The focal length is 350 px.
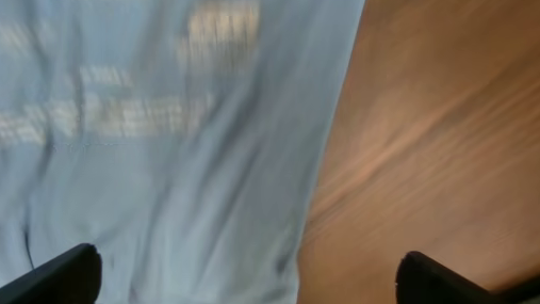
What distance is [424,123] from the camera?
0.833 feet

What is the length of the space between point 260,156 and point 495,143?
17.5 centimetres

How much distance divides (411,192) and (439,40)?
0.118 meters

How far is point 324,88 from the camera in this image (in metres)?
0.238

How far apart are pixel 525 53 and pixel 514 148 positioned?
7.2 cm

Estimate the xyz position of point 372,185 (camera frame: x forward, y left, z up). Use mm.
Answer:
(276, -80, -26)

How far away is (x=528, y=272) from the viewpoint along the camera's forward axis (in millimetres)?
328

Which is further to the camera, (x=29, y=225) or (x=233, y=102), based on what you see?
(x=29, y=225)

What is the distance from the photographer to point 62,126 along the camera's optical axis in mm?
240

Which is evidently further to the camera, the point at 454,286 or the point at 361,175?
the point at 361,175

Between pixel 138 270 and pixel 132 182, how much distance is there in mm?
93

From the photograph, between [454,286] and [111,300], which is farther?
[111,300]

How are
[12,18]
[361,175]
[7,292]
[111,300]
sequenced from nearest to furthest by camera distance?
1. [7,292]
2. [12,18]
3. [361,175]
4. [111,300]

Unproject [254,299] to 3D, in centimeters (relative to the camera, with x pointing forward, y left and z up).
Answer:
(32.9, 1.5, -13.8)

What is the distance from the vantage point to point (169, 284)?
0.316 metres

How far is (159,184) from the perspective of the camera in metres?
0.267

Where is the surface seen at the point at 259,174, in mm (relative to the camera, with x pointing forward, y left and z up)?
(267, 9, -17)

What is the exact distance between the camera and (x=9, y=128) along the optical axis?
0.785 feet

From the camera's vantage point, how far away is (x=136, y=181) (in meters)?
0.265

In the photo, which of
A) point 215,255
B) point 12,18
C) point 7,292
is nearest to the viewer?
point 7,292

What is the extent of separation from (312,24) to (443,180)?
16.1 cm

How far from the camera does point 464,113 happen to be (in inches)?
9.92

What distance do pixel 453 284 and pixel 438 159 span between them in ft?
0.701
